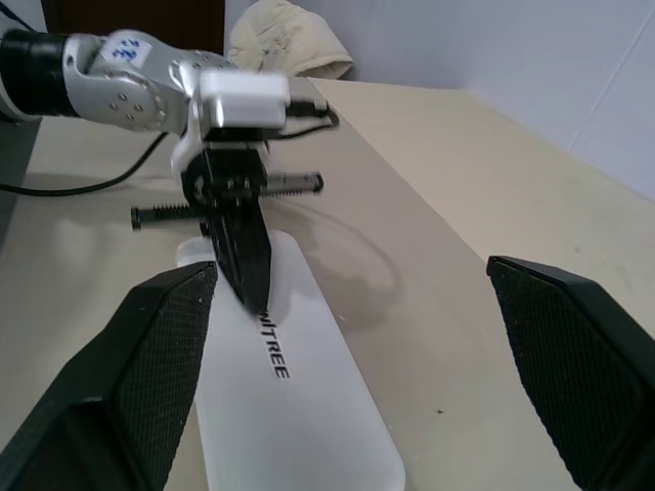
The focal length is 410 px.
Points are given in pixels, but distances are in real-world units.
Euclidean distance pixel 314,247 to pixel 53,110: 21.4 centimetres.
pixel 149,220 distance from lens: 23.8 centimetres.
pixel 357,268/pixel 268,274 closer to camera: Pixel 268,274.
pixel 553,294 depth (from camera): 7.6 centimetres.
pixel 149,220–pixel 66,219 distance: 11.7 centimetres.
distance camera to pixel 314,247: 34.0 centimetres.
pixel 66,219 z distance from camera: 30.7 centimetres.
